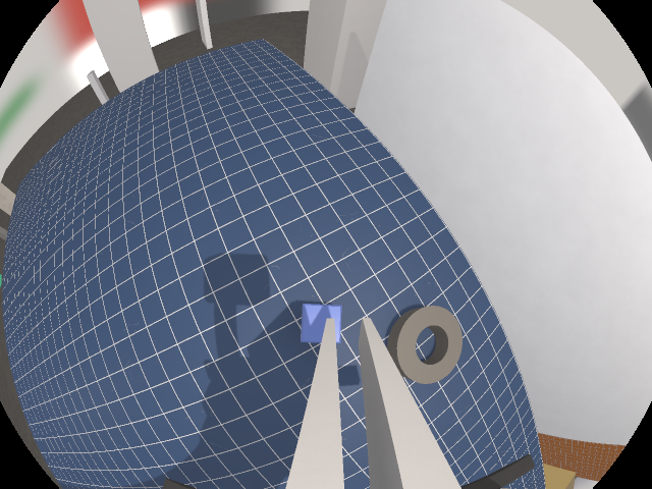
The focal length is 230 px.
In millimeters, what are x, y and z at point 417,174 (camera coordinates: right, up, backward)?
(289, 221, -650)

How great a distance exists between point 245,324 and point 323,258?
0.270ft

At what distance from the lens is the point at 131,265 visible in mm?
156

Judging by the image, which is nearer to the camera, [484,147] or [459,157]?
[484,147]

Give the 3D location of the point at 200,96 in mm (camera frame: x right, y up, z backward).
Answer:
(-185, 217, -244)

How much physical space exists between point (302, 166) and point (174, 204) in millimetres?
133

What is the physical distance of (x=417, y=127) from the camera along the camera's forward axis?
0.55 m

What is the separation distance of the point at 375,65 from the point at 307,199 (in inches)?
25.13

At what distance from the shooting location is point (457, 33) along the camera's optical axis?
0.27 meters

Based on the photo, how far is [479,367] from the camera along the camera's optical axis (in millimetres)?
163

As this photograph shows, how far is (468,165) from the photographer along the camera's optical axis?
0.47 metres

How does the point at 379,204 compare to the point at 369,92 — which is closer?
the point at 379,204

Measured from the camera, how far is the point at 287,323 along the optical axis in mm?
162

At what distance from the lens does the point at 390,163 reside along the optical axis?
0.757ft

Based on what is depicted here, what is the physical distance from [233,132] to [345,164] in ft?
0.44

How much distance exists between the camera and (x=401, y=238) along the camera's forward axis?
0.653ft

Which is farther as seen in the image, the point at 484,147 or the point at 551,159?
the point at 484,147
